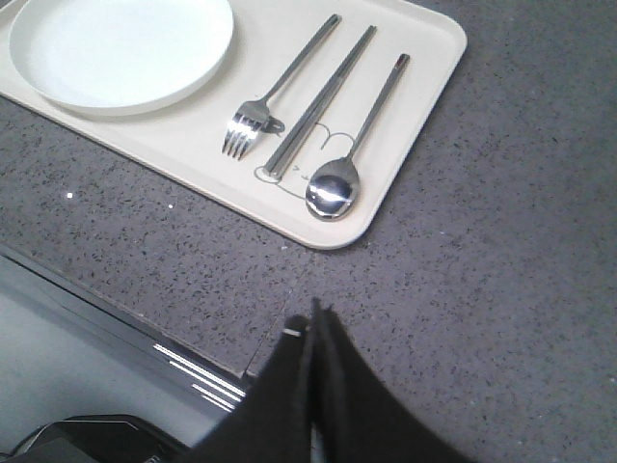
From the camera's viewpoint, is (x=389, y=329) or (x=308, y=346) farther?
(x=389, y=329)

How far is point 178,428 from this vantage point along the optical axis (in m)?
1.070

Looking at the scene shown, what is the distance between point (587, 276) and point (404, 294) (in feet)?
0.415

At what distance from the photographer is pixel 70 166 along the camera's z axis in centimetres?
35.8

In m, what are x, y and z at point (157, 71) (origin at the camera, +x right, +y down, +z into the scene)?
(-0.125, -0.126, 0.404)

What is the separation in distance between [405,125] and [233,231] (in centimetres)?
16.3

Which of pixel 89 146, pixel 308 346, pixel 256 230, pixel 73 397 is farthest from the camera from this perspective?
pixel 73 397

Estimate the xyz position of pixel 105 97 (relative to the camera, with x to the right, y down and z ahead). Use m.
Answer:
(-0.163, -0.099, 0.389)

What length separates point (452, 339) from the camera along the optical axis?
0.300m

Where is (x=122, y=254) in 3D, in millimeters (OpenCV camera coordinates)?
(-124, 23, 324)

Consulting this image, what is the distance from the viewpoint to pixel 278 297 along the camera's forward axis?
311mm

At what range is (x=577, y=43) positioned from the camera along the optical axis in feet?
1.445

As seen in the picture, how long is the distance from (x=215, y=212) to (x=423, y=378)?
0.178 metres

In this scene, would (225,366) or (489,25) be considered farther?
(489,25)

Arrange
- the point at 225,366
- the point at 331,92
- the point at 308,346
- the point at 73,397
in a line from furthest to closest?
the point at 73,397, the point at 331,92, the point at 225,366, the point at 308,346

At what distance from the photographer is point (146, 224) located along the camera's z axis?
13.20 inches

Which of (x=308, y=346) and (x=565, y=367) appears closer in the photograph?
(x=308, y=346)

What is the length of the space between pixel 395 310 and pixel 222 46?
0.874 ft

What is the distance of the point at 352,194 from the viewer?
1.119 ft

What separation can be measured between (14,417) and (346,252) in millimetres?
1104

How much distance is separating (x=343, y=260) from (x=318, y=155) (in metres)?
0.090

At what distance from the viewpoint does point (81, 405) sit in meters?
1.093

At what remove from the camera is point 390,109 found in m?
0.392
